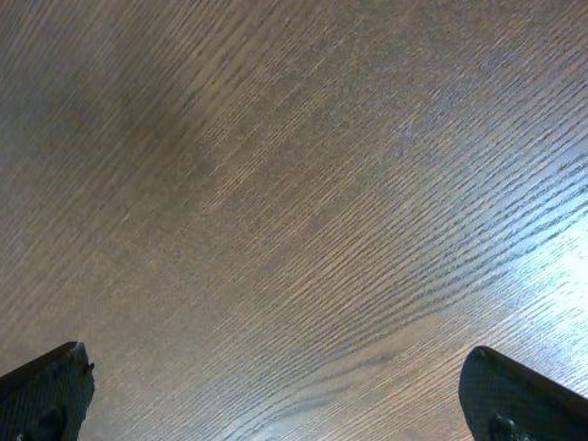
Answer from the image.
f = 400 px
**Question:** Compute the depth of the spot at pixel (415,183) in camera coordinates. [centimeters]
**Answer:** 21.1 cm

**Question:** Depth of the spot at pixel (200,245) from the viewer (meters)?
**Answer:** 0.235 m

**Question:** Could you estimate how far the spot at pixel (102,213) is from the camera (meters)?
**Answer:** 0.239 m

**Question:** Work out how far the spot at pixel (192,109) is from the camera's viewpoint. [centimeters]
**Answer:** 21.7 cm

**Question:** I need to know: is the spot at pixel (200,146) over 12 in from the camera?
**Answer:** No

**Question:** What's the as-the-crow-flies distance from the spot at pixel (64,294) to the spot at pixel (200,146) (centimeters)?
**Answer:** 13.9 cm

